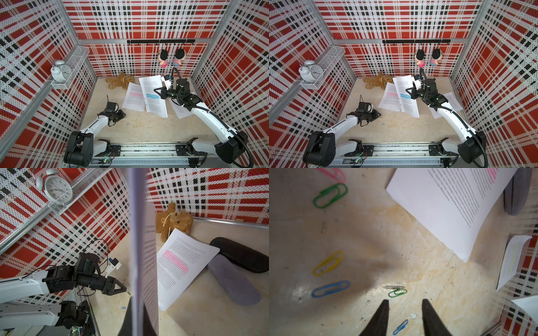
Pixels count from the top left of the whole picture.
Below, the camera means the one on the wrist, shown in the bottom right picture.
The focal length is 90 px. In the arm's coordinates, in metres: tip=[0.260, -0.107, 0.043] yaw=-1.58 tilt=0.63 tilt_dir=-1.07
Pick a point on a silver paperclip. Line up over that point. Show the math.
Silver paperclip: at (393, 287)
Where the gripper would land: (391, 288)
Offset right in the picture ≈ 0.004 m
Offset up in the picture ≈ 0.000 m
Picture right, in the arm's axes = (cos(yaw), sin(yaw)) = (cos(-1.58), sin(-1.58)) = (-0.009, -1.000)
Picture up, in the arm's axes = (-sin(yaw), cos(yaw)) = (1.000, -0.009)
Move = offset right × picture right + offset up × picture up = 0.004 × (-0.009, -1.000) + 0.000 × (1.000, -0.009) = (0.000, -0.004) m
Target = tip + move = (0.260, -0.107) + (0.000, -0.004) = (0.260, -0.111) m
Length of the move = √(0.000² + (-0.004)²) = 0.004 m
Lined up before the move (within 0.02 m)? 0.004 < 0.02, so yes
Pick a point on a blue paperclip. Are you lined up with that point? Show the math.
Blue paperclip: at (401, 326)
Where the gripper would land: (391, 288)
Offset right in the picture ≈ 0.017 m
Offset up in the picture ≈ -0.066 m
Picture right, in the arm's axes = (cos(yaw), sin(yaw)) = (cos(-1.58), sin(-1.58)) = (-0.009, -1.000)
Picture up, in the arm's axes = (-sin(yaw), cos(yaw)) = (1.000, -0.009)
Move = offset right × picture right + offset up × picture up = 0.017 × (-0.009, -1.000) + (-0.066) × (1.000, -0.009) = (-0.066, -0.016) m
Target = tip + move = (0.260, -0.107) + (-0.066, -0.016) = (0.194, -0.123) m
Length of the move = √((-0.066)² + (-0.016)²) = 0.068 m
Lined up (within 0.02 m)? 0.068 ≥ 0.02, so no
